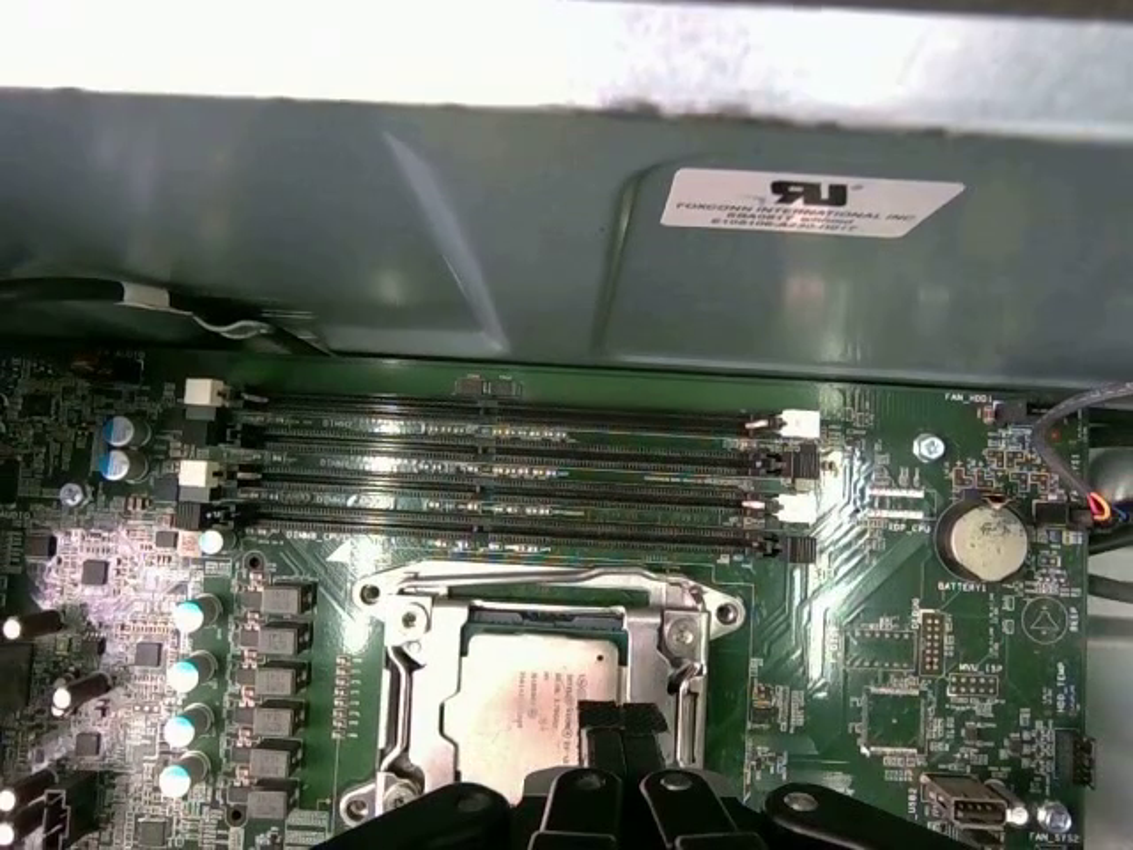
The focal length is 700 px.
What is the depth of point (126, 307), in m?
0.15
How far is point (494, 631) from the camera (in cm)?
17.8
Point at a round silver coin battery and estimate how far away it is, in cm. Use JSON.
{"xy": [978, 542], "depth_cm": 17.9}
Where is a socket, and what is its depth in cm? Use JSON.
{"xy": [551, 680], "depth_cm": 17.6}
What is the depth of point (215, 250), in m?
0.12
